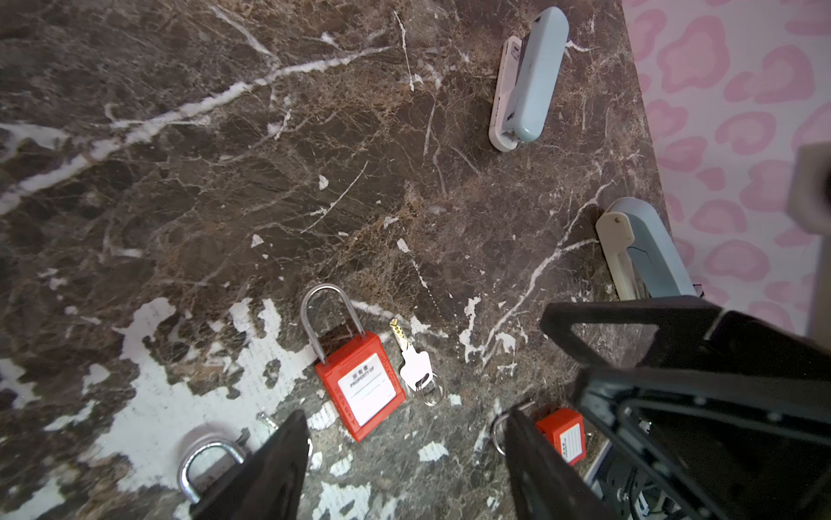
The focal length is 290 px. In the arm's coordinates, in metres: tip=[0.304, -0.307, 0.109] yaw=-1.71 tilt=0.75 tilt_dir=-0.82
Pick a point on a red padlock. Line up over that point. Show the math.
Red padlock: pixel (359, 378)
Going straight down, the gripper lands at: (328, 369)
Error right in the image ≈ 0.019 m
Error up in the image ≈ -0.006 m
Image right, in the arm's axes = (cos(yaw), sin(yaw)) = (cos(-1.71), sin(-1.71)) = (-0.139, -0.990)
Image up, in the arm's axes = (-sin(yaw), cos(yaw)) = (0.990, -0.139)
Move = error right × image right + error up × image up = 0.019 × (-0.139, -0.990) + (-0.006) × (0.990, -0.139) = (-0.009, -0.018) m
New position = tip + move = (0.304, -0.307) + (-0.009, -0.018) = (0.295, -0.325) m
Distance to move = √((-0.009)² + (-0.018)²) = 0.02012 m
Lined up before the move (within 0.02 m)? 0.02012 ≥ 0.02, so no
